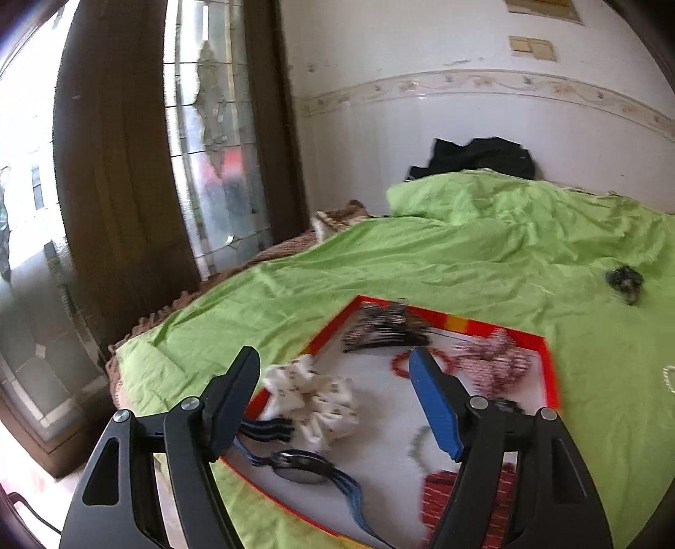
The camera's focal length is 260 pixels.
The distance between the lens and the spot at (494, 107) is 24.2 inches.
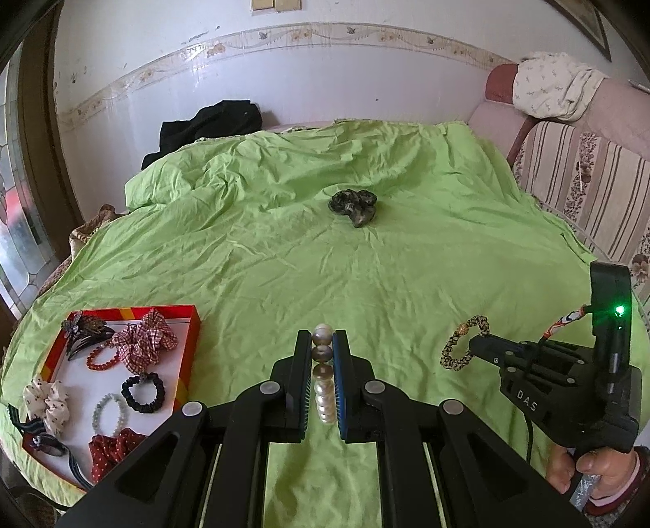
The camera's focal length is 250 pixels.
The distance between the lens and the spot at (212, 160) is 23.3 inches.
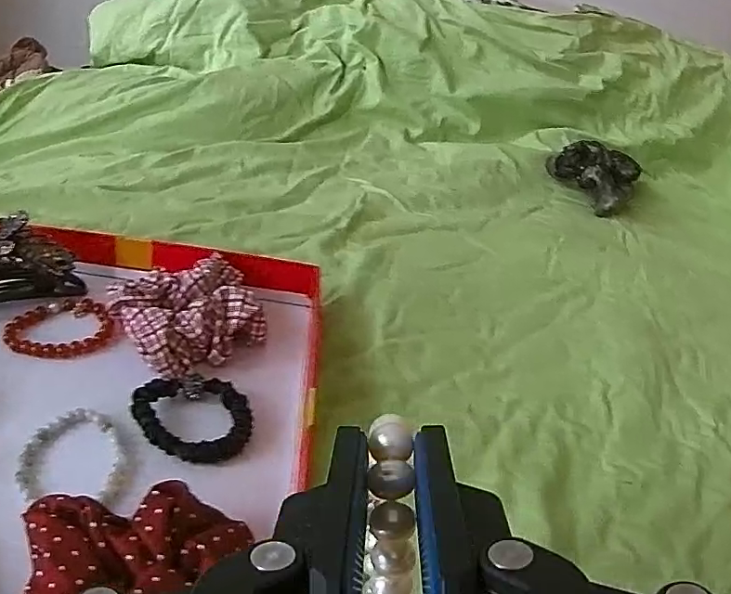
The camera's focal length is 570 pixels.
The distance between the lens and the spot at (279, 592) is 3.0 inches.
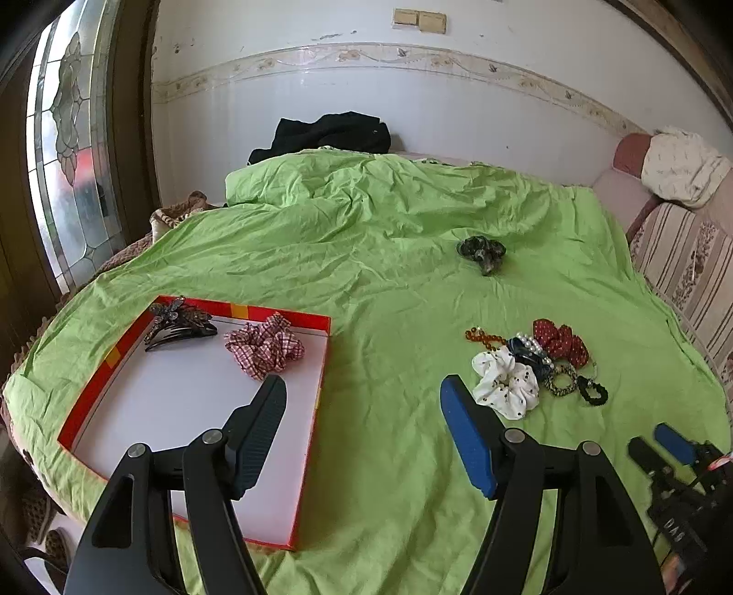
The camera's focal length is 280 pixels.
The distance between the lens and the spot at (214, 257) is 19.6 inches.
